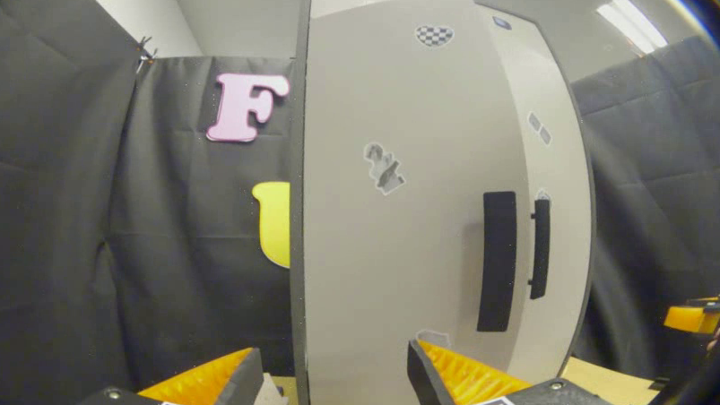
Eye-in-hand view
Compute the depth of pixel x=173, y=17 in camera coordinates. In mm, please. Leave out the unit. 1385
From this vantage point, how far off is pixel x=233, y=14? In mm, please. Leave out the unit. 1745
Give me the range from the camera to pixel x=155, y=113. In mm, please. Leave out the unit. 811
